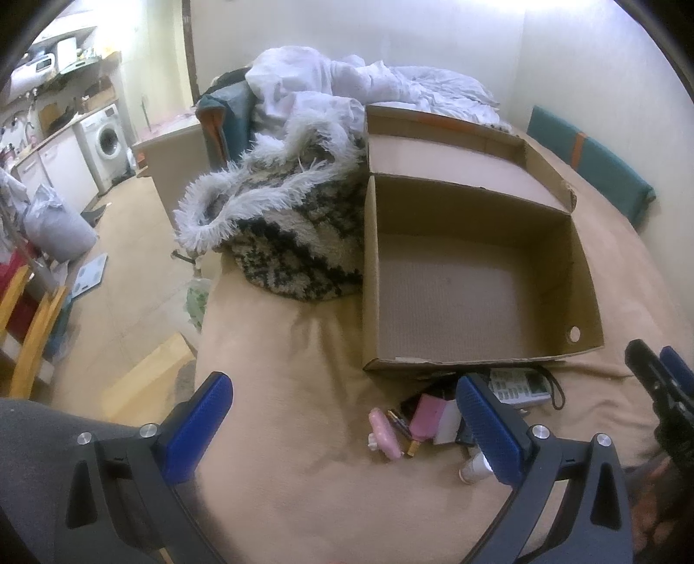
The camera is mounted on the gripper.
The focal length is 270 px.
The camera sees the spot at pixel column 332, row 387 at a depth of 9.7 inches.
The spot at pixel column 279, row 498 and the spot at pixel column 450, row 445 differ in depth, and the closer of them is the spot at pixel column 279, row 498.
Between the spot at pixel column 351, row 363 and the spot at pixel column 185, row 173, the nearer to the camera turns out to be the spot at pixel column 351, row 363.
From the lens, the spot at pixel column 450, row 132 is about 13.3 inches away.
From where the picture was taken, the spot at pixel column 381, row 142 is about 12.3 inches away.
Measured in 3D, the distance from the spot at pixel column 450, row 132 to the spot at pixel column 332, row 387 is 15.6 inches.
